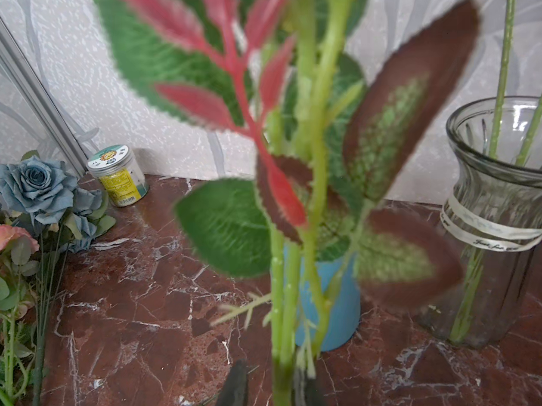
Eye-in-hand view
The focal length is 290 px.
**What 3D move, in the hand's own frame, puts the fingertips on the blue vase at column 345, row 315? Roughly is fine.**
right: 7 centimetres, then down: 13 centimetres, then forward: 15 centimetres

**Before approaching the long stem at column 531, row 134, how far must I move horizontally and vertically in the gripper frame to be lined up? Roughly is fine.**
right: 20 centimetres, then up: 4 centimetres

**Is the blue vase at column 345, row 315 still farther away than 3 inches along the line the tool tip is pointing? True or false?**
true

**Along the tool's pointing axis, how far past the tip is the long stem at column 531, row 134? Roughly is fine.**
16 centimetres

